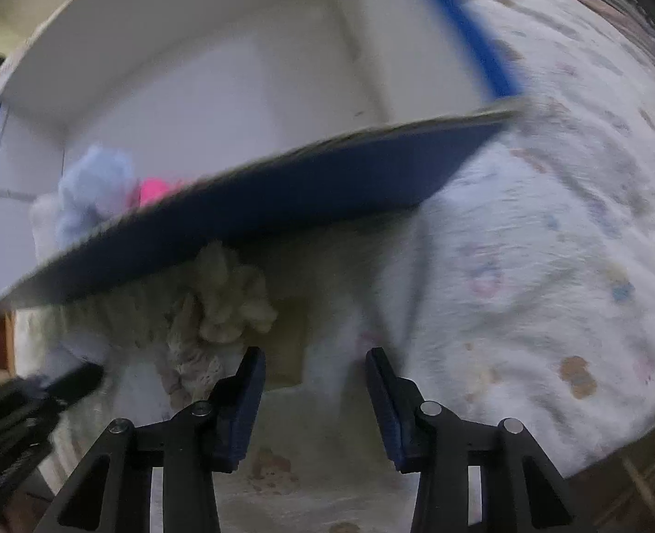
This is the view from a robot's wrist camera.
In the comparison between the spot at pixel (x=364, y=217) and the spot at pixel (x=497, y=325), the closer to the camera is the spot at pixel (x=497, y=325).
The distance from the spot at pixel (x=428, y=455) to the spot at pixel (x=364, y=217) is 12 cm.
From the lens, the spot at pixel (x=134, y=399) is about 15 cm away.
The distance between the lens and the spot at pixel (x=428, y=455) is 6 cm.
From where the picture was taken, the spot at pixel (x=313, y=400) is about 13 cm away.
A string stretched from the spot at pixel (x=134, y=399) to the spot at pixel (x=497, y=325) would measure 23 cm.
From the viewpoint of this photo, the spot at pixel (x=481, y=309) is 12 cm away.
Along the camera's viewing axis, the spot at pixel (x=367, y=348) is 13 cm out.
